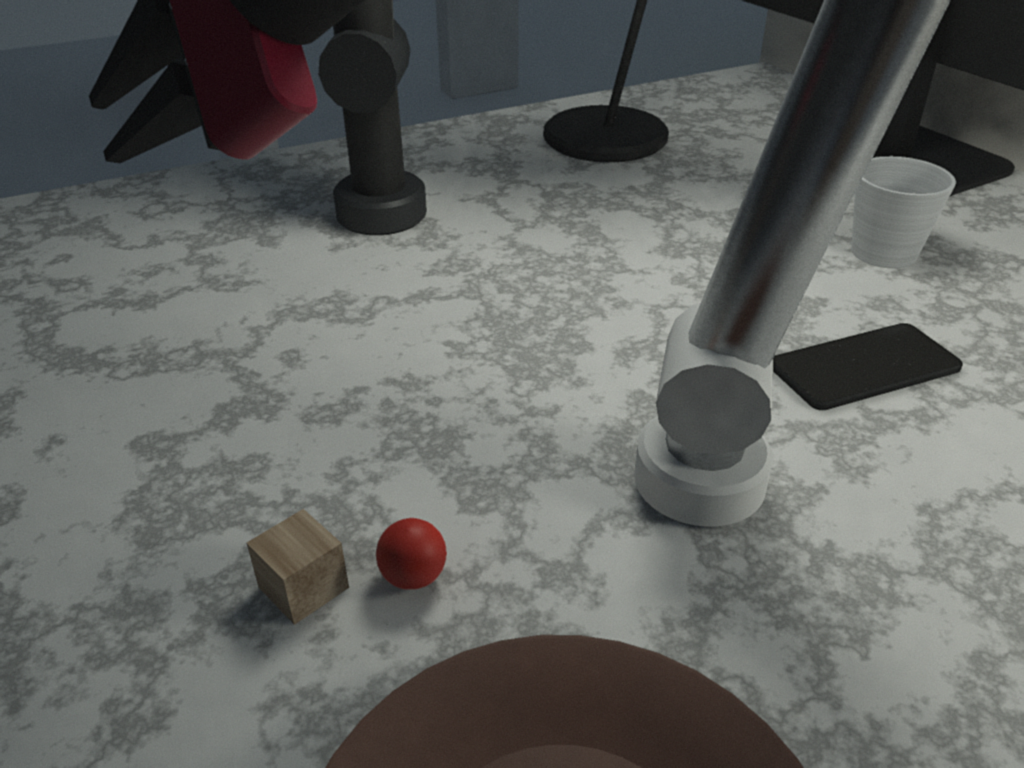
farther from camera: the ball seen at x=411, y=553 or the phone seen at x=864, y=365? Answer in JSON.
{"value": "phone"}

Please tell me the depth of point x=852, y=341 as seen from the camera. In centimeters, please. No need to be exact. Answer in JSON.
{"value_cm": 72}

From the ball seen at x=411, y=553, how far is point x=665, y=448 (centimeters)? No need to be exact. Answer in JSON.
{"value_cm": 18}

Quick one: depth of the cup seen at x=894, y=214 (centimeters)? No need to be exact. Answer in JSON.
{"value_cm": 79}

